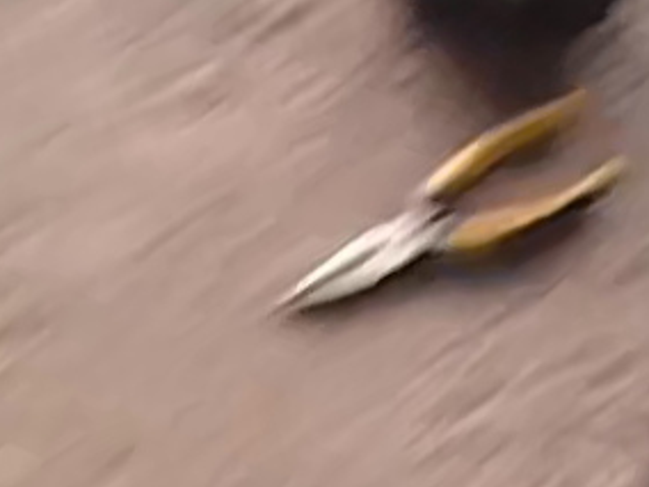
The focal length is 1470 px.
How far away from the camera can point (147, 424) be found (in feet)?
2.055

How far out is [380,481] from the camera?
61.2 centimetres

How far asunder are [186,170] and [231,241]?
0.044 m

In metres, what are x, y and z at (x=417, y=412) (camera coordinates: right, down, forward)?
(0.040, 0.072, 0.629)

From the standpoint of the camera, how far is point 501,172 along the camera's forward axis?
66.3 centimetres

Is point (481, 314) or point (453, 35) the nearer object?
point (481, 314)

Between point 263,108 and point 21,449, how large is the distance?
0.626 feet

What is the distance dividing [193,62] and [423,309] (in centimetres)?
16.8

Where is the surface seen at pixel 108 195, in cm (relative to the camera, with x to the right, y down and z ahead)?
(-9.7, -2.2, 67.8)

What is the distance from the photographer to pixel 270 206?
2.187ft

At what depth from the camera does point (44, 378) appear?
64.0 cm

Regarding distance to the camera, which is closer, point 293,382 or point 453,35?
point 293,382

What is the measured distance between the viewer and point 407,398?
0.631 meters

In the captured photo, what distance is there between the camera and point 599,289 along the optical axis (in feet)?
2.162

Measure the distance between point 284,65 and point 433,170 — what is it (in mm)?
99

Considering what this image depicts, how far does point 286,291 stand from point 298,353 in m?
0.029

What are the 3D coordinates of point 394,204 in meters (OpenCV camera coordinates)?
(0.032, -0.018, 0.661)

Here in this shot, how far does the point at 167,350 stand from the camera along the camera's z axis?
64.3cm

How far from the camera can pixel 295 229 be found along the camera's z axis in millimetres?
659

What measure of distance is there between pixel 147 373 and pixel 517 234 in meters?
0.173
